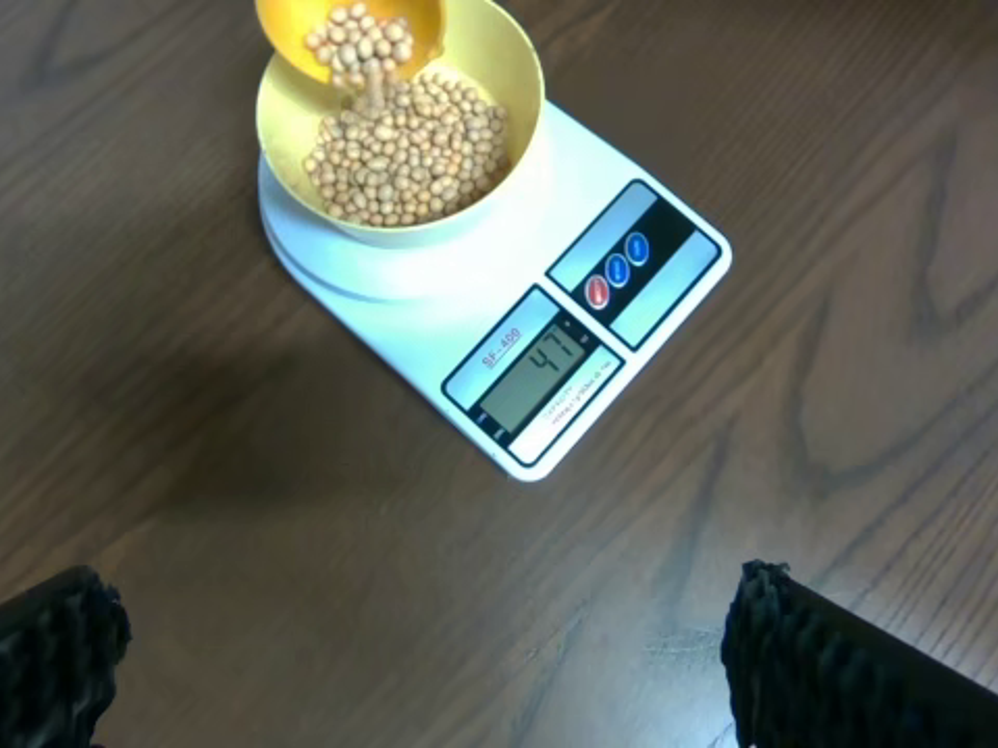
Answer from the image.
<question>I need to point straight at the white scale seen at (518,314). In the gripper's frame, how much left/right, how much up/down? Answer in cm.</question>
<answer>Right 4.2 cm; down 4.1 cm.</answer>
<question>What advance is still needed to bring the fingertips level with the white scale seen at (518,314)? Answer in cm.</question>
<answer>22.3 cm.</answer>
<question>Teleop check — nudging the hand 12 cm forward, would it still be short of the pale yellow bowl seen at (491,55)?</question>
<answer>Yes.</answer>
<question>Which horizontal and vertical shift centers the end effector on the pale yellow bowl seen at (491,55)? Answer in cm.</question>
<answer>Right 2.8 cm; up 6.8 cm.</answer>
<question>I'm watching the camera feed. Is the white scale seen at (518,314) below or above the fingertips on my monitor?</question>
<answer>Above.</answer>
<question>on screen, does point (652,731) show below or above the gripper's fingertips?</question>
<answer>Below.</answer>
